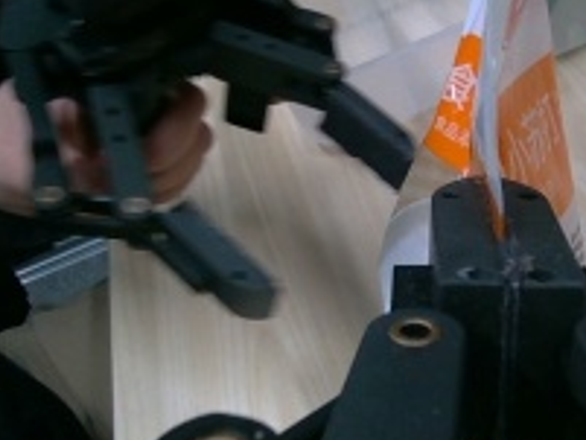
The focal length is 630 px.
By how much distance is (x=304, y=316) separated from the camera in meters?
0.283

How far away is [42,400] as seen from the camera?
15.81 inches

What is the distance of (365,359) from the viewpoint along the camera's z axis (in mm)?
68

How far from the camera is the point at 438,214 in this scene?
0.095 metres

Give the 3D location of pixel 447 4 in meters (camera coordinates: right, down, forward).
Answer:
(0.104, -0.146, 0.409)

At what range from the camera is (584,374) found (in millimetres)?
64

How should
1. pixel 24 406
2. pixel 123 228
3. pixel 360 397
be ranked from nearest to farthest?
pixel 360 397, pixel 123 228, pixel 24 406

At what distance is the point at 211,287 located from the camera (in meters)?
0.190

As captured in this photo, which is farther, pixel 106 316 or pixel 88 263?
pixel 88 263

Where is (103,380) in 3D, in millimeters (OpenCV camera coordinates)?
(-109, 95, 411)

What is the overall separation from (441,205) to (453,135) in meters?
0.053

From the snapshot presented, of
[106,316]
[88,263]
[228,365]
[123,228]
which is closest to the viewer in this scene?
[123,228]

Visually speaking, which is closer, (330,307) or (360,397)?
(360,397)

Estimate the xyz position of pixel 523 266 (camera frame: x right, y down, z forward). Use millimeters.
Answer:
(29, 6, 77)

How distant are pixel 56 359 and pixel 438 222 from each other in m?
0.388

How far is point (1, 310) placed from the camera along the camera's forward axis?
2.027 ft

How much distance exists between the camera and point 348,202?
0.320m

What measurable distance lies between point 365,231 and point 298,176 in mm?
61

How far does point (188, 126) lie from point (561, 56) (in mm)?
213

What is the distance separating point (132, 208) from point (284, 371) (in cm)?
10.7

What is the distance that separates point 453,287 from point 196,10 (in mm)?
183

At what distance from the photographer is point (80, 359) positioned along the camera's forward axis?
16.73 inches

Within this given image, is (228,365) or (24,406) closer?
(228,365)
